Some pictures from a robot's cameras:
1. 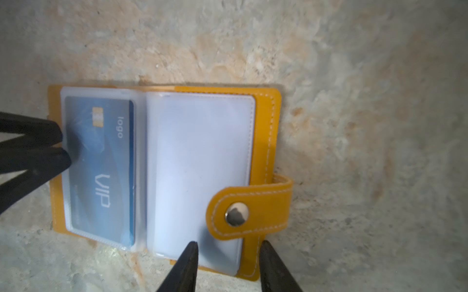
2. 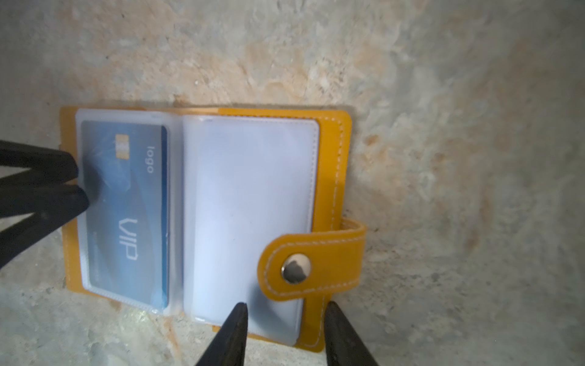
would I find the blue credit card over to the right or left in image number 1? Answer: Left.
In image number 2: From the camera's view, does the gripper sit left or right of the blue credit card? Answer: Right.
